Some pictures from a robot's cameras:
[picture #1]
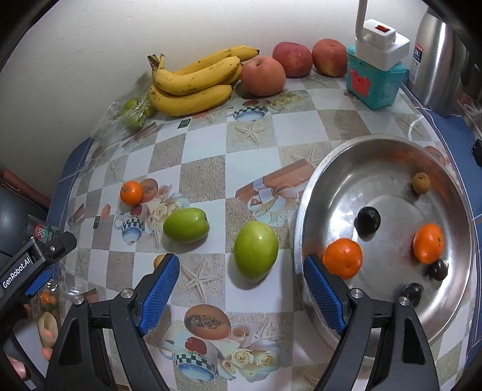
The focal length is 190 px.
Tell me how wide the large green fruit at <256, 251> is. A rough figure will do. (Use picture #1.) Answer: Probably around 0.04 metres.
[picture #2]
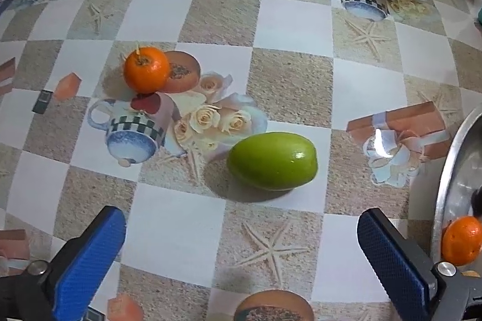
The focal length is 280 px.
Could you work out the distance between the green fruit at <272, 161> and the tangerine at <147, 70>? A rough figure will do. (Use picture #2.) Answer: I get 0.11 metres.
